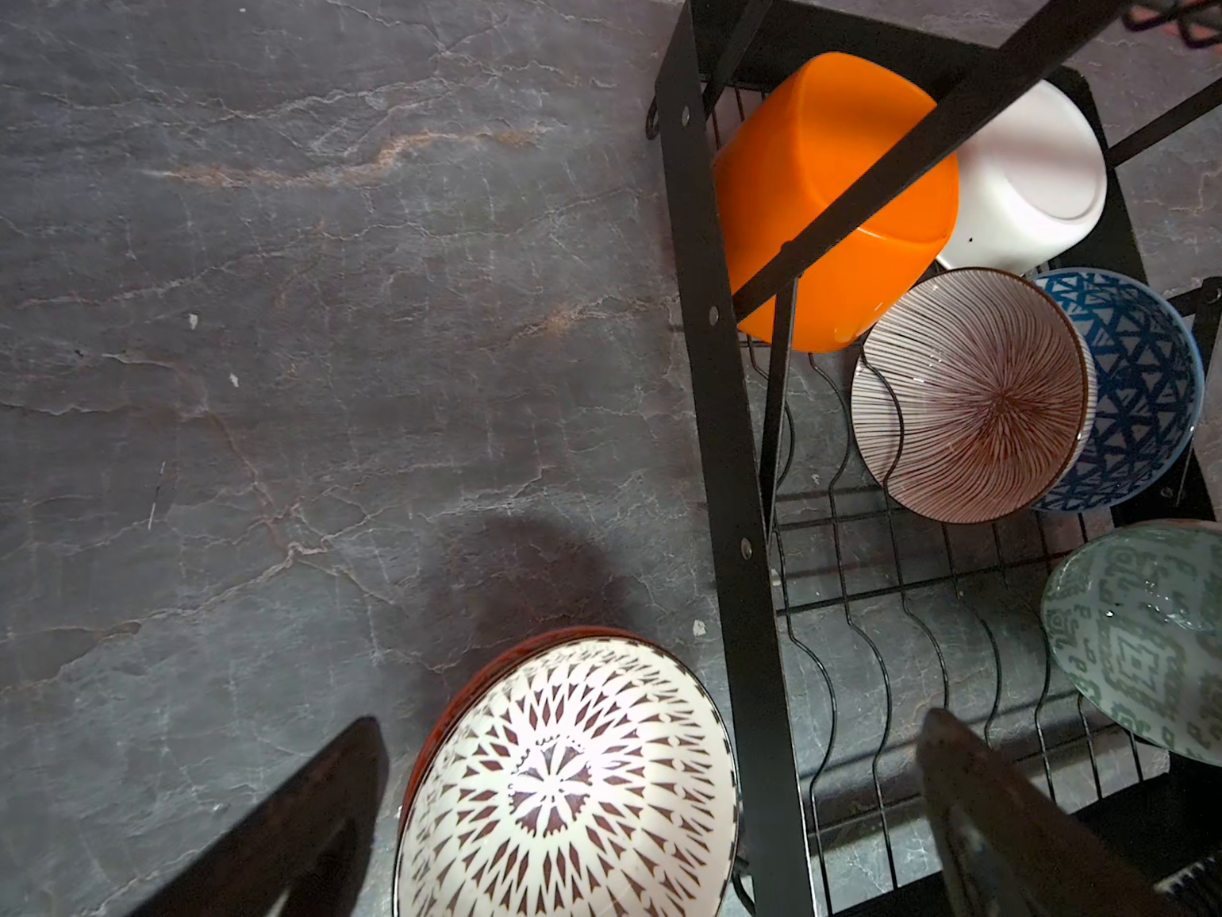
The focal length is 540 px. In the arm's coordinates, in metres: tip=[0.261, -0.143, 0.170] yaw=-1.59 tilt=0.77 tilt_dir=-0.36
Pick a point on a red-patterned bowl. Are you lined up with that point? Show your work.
Red-patterned bowl: pixel (569, 782)
Going straight down, the gripper lands at: (561, 657)
Error right in the image ≈ 0.009 m
Error up in the image ≈ -0.048 m
Image right, in the arm's axes = (cos(yaw), sin(yaw)) = (cos(-1.59), sin(-1.59)) = (-0.019, -1.000)
Image up, in the arm's axes = (-sin(yaw), cos(yaw)) = (1.000, -0.019)
Move = error right × image right + error up × image up = 0.009 × (-0.019, -1.000) + (-0.048) × (1.000, -0.019) = (-0.048, -0.008) m
New position = tip + move = (0.261, -0.143) + (-0.048, -0.008) = (0.213, -0.151) m
Length of the move = √((-0.048)² + (-0.008)²) = 0.049 m
Lined up (within 0.02 m)? 0.049 ≥ 0.02, so no
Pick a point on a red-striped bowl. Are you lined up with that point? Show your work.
Red-striped bowl: pixel (976, 394)
Going straight down, the gripper lands at: (561, 657)
Error right in the image ≈ 0.217 m
Error up in the image ≈ 0.116 m
Image right, in the arm's axes = (cos(yaw), sin(yaw)) = (cos(-1.59), sin(-1.59)) = (-0.019, -1.000)
Image up, in the arm's axes = (-sin(yaw), cos(yaw)) = (1.000, -0.019)
Move = error right × image right + error up × image up = 0.217 × (-0.019, -1.000) + 0.116 × (1.000, -0.019) = (0.112, -0.219) m
New position = tip + move = (0.261, -0.143) + (0.112, -0.219) = (0.373, -0.362) m
Length of the move = √(0.112² + (-0.219)²) = 0.246 m
Lined up (within 0.02 m)? 0.246 ≥ 0.02, so no
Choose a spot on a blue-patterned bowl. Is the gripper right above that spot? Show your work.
Blue-patterned bowl: pixel (1141, 378)
Going straight down, the gripper lands at: (561, 657)
Error right in the image ≈ 0.262 m
Error up in the image ≈ 0.113 m
Image right, in the arm's axes = (cos(yaw), sin(yaw)) = (cos(-1.59), sin(-1.59)) = (-0.019, -1.000)
Image up, in the arm's axes = (-sin(yaw), cos(yaw)) = (1.000, -0.019)
Move = error right × image right + error up × image up = 0.262 × (-0.019, -1.000) + 0.113 × (1.000, -0.019) = (0.108, -0.264) m
New position = tip + move = (0.261, -0.143) + (0.108, -0.264) = (0.369, -0.407) m
Length of the move = √(0.108² + (-0.264)²) = 0.285 m
Lined up (within 0.02 m)? 0.285 ≥ 0.02, so no
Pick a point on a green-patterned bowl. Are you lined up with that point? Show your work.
Green-patterned bowl: pixel (1190, 649)
Going straight down, the gripper lands at: (561, 657)
Error right in the image ≈ 0.307 m
Error up in the image ≈ -0.005 m
Image right, in the arm's axes = (cos(yaw), sin(yaw)) = (cos(-1.59), sin(-1.59)) = (-0.019, -1.000)
Image up, in the arm's axes = (-sin(yaw), cos(yaw)) = (1.000, -0.019)
Move = error right × image right + error up × image up = 0.307 × (-0.019, -1.000) + (-0.005) × (1.000, -0.019) = (-0.011, -0.307) m
New position = tip + move = (0.261, -0.143) + (-0.011, -0.307) = (0.250, -0.450) m
Length of the move = √((-0.011)² + (-0.307)²) = 0.307 m
Lined up (within 0.02 m)? 0.307 ≥ 0.02, so no
